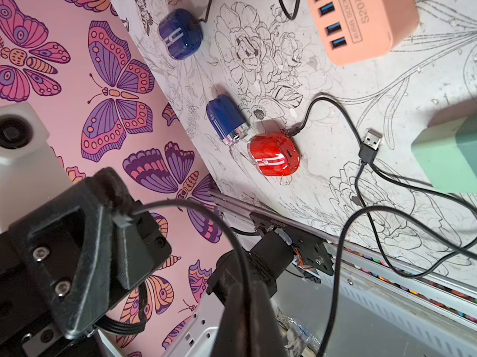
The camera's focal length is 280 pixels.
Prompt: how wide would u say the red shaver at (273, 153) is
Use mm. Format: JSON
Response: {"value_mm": 60}

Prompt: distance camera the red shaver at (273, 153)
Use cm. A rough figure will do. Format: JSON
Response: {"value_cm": 34}

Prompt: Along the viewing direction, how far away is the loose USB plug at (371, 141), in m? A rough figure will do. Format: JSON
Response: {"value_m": 0.25}

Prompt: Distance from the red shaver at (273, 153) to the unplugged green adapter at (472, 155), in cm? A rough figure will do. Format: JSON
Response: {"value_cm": 20}

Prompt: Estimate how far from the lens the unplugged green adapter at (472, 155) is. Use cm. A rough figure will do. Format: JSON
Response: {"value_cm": 16}

